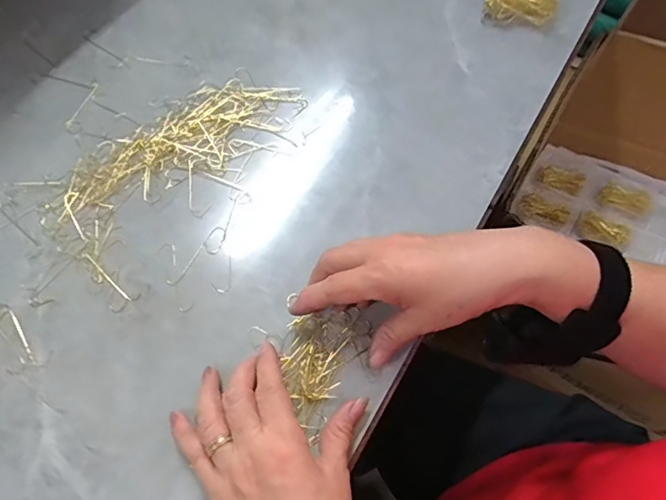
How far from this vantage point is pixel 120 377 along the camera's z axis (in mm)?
347

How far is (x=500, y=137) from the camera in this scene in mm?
452

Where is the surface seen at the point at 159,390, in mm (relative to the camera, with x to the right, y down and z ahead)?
(-124, 102, 341)

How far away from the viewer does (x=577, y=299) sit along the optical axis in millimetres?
287

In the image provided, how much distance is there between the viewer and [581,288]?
285 mm

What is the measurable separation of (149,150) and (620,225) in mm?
696

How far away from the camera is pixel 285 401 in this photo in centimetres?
29.9

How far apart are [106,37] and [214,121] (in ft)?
0.543

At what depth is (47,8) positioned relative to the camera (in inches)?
21.26

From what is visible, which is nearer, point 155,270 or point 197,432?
point 197,432

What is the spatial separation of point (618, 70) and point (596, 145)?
0.134 meters

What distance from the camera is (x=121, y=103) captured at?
0.470 m

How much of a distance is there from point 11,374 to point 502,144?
0.441 m

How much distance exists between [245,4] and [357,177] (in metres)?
0.255

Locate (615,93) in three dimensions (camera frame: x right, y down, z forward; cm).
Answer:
(40.0, -21.8, 69.7)

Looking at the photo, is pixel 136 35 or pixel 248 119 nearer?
pixel 248 119

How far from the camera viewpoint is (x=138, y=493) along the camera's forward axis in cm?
30.8

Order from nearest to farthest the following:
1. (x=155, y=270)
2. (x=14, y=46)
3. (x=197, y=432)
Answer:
1. (x=197, y=432)
2. (x=155, y=270)
3. (x=14, y=46)

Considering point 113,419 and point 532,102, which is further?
point 532,102

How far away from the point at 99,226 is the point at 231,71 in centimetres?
20.3

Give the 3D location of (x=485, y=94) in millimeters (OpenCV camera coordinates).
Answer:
(148, -149, 481)

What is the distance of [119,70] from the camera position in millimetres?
490

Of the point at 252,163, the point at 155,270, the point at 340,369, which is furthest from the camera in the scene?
the point at 252,163
